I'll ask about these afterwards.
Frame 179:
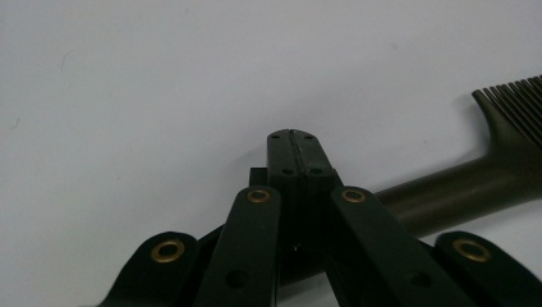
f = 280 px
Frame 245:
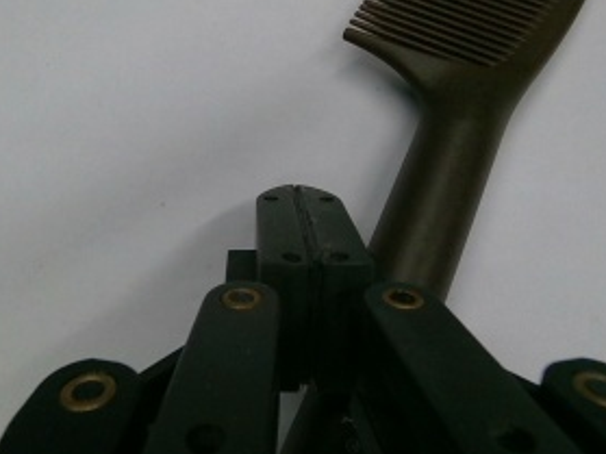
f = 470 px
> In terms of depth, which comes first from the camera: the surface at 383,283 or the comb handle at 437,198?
The surface at 383,283 is closer to the camera.
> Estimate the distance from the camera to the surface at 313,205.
9.6 cm.
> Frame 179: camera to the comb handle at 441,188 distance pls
8.3 cm, roughly.
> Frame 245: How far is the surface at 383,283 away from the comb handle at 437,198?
My estimate is 2.8 cm.
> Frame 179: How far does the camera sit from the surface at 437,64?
That's 12.1 cm.
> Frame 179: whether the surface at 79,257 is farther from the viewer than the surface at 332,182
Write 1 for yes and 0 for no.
1
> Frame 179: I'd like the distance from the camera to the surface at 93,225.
Approximately 10.9 cm.
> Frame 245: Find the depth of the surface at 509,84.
The surface at 509,84 sits about 10.2 cm away.
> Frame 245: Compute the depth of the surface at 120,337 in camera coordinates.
Its depth is about 9.8 cm.
